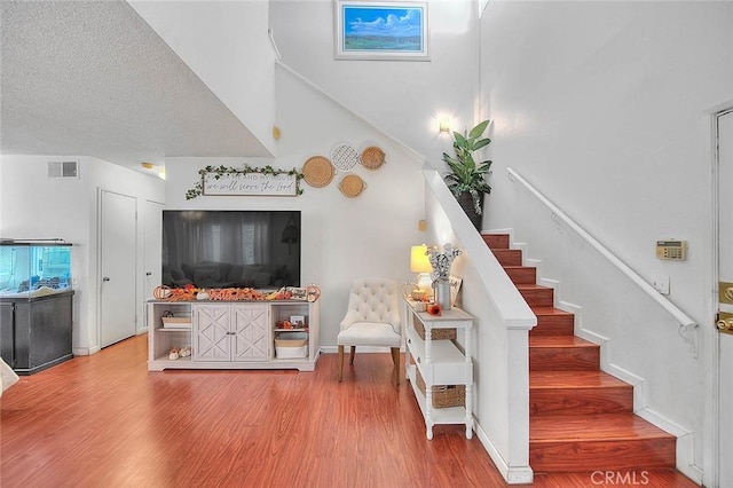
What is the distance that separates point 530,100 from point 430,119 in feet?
5.16

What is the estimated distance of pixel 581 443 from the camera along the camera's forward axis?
2.12 meters

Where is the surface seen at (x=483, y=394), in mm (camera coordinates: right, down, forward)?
(787, 1009, 2428)

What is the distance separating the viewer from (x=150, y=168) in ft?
16.8

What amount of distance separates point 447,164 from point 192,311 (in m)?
3.73

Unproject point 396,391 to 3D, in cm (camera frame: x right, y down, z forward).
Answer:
(28, 137, 338)

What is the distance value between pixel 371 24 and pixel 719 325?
515 centimetres

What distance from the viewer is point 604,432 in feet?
7.22

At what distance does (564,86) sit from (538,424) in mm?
2808

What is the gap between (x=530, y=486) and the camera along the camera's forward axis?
201cm

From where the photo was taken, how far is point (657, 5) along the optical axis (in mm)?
2273

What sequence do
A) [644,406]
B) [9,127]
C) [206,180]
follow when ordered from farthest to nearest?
[206,180] > [9,127] > [644,406]

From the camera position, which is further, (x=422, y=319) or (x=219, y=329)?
(x=219, y=329)

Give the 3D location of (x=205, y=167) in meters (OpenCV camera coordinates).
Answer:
(-1.99, -0.94, 4.48)

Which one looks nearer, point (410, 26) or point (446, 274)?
point (446, 274)

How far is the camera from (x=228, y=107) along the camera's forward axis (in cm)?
296

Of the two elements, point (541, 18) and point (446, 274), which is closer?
point (446, 274)

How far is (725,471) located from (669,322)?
0.77 m

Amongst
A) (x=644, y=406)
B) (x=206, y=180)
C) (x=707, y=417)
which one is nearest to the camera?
(x=707, y=417)

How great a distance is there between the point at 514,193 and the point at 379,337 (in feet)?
7.24

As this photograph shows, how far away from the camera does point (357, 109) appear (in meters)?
5.15

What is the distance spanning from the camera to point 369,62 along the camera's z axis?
5141 millimetres

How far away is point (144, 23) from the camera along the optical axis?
5.82 ft
